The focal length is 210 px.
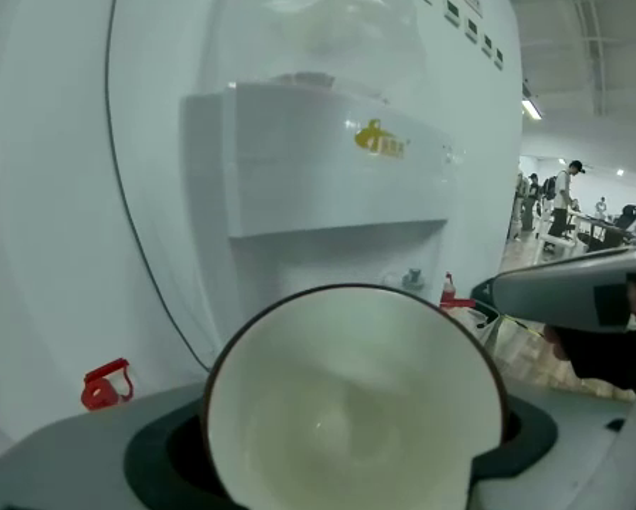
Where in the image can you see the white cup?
(347, 432)

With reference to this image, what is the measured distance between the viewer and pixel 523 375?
660mm

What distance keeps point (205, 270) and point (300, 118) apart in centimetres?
11.3

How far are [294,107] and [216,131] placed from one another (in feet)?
0.163

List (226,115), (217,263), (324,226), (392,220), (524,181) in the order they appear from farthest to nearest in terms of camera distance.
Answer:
(524,181) > (392,220) > (324,226) > (217,263) > (226,115)

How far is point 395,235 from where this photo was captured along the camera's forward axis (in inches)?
9.05

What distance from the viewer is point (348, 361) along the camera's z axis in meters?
0.083

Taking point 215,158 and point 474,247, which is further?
point 474,247

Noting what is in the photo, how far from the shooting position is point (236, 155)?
0.392ft

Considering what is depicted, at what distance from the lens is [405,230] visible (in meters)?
0.233

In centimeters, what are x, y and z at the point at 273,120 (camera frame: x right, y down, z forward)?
(-2.9, -8.2, 12.1)

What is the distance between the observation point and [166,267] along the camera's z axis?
0.346 m

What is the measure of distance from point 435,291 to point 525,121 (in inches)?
240.85

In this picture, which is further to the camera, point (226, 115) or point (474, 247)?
point (474, 247)

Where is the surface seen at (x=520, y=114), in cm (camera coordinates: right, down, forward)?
(111.4, -84.6, 78.1)

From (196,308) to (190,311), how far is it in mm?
13

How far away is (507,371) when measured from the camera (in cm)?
70.9

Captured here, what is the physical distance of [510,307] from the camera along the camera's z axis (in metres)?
0.092
